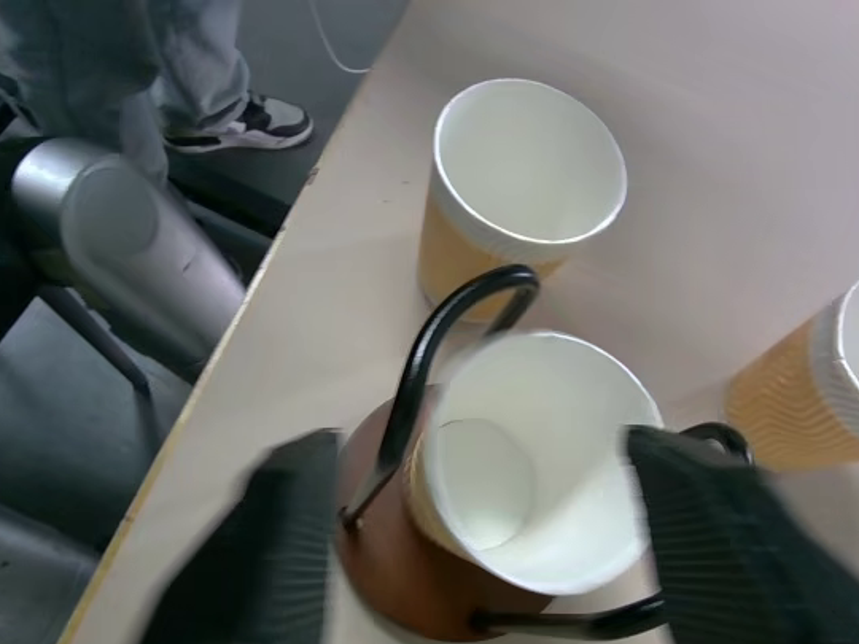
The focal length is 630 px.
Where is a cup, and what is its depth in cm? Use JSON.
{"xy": [840, 393], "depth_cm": 23.3}
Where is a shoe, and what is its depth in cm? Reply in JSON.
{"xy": [271, 123], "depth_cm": 113.1}
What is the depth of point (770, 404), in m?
0.270
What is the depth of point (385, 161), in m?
0.321
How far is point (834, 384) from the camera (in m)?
0.235
